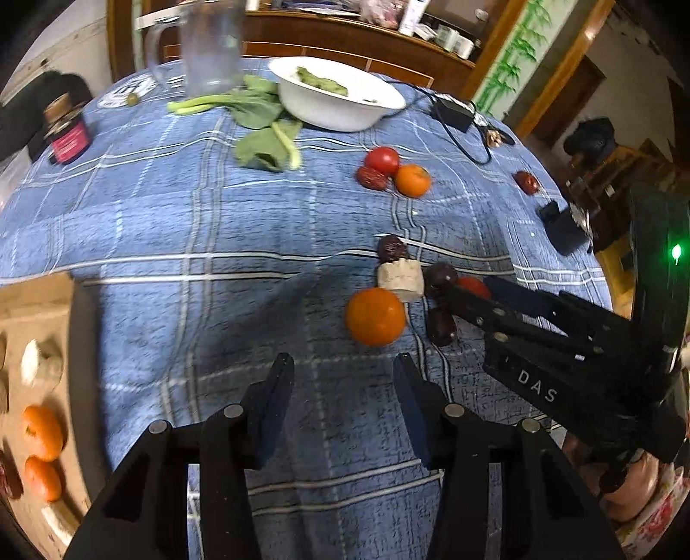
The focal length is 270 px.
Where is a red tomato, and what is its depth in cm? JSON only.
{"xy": [384, 160], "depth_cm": 21.3}
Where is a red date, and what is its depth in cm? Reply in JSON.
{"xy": [370, 178], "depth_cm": 20.9}
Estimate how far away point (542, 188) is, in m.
0.326
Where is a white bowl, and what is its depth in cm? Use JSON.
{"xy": [370, 86], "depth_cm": 25.2}
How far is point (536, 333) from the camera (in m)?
0.100
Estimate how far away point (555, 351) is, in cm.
8.5
